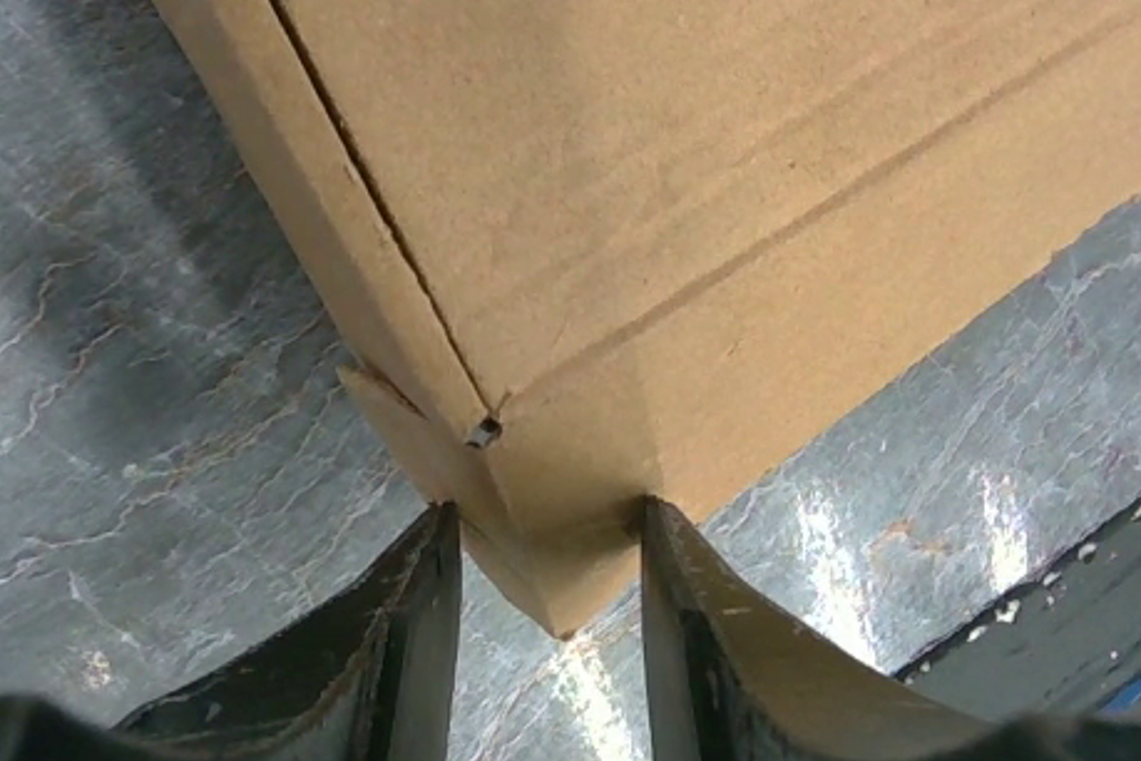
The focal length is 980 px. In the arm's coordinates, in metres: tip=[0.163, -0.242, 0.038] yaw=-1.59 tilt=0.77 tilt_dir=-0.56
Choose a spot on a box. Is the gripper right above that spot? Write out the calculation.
Box: at (650, 123)
Going straight down, the gripper lands at: (546, 532)
Error right in the picture ≈ 0.003 m
Error up in the picture ≈ 0.059 m
Picture right, in the arm's axes = (cos(yaw), sin(yaw)) = (cos(-1.59), sin(-1.59)) = (-0.019, -1.000)
Picture up, in the arm's axes = (-sin(yaw), cos(yaw)) = (1.000, -0.019)
Move = error right × picture right + error up × picture up = 0.003 × (-0.019, -1.000) + 0.059 × (1.000, -0.019) = (0.059, -0.004) m
Goal = tip + move = (0.163, -0.242) + (0.059, -0.004) = (0.222, -0.246) m
Length of the move = √(0.059² + (-0.004)²) = 0.059 m
Lined up (within 0.02 m)? 0.059 ≥ 0.02, so no
